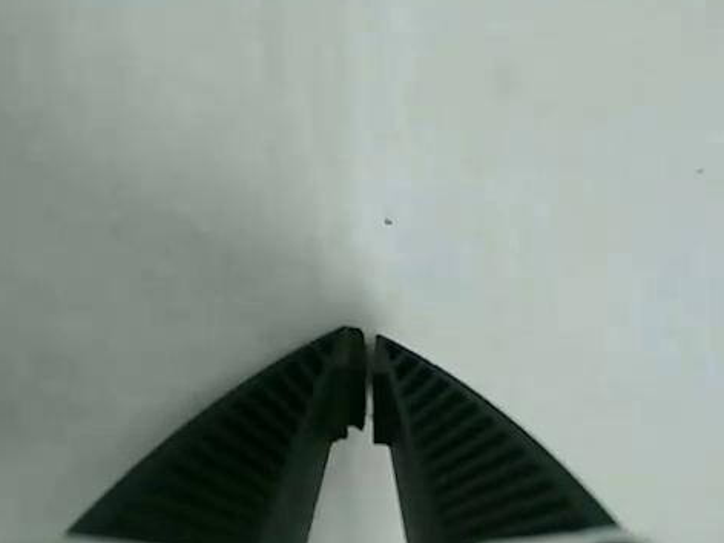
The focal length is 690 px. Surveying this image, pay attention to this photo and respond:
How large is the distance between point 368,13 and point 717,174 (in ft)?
0.224

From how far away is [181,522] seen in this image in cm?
8.6

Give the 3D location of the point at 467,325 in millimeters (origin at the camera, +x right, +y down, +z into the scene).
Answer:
(19, 10, 122)

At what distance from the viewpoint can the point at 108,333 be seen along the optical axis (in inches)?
4.58

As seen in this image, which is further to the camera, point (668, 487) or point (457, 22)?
point (668, 487)

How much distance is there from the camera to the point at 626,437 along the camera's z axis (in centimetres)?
13.1

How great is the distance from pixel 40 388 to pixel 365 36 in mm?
78

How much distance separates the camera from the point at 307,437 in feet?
0.330

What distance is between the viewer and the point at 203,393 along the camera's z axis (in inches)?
4.73

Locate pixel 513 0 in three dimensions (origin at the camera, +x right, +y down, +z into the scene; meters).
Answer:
(0.025, -0.044, 0.111)

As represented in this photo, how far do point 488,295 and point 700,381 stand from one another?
0.046 m

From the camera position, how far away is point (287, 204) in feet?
0.376

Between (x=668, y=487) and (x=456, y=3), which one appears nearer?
(x=456, y=3)

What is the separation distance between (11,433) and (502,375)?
8.4 centimetres

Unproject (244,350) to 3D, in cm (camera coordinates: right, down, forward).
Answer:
(-2.0, 1.3, 11.9)

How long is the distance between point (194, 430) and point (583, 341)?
7.0cm

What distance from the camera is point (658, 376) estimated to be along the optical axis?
0.129m

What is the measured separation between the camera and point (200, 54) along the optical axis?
0.108 m

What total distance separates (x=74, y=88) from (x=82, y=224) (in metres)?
0.021

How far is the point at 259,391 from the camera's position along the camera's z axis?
0.109 metres

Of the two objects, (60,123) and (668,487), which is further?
(668,487)
